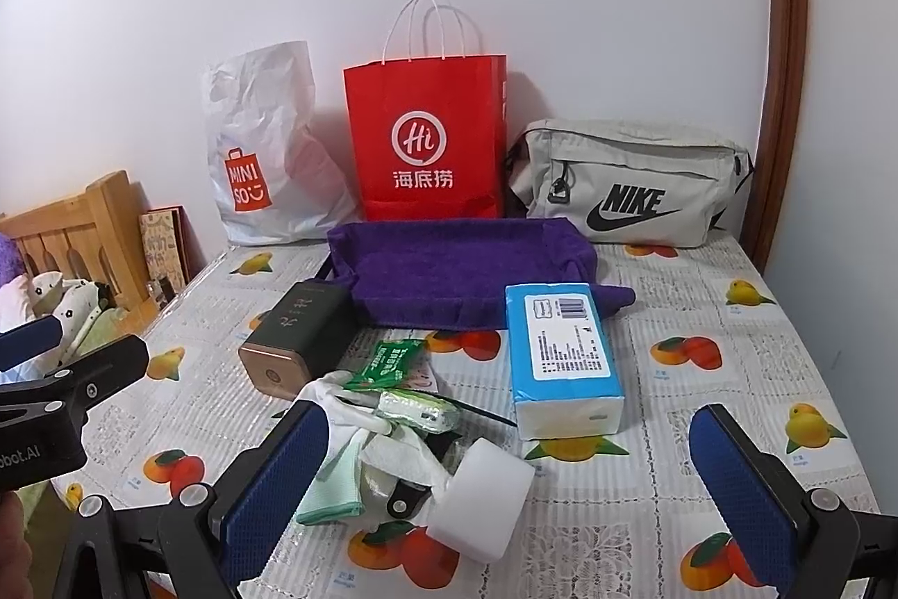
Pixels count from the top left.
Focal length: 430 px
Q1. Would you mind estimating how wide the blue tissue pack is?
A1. 0.087 metres

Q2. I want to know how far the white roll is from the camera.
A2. 0.268 metres

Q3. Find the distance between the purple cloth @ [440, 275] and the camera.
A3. 0.572 metres

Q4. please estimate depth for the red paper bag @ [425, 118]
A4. 0.588 metres

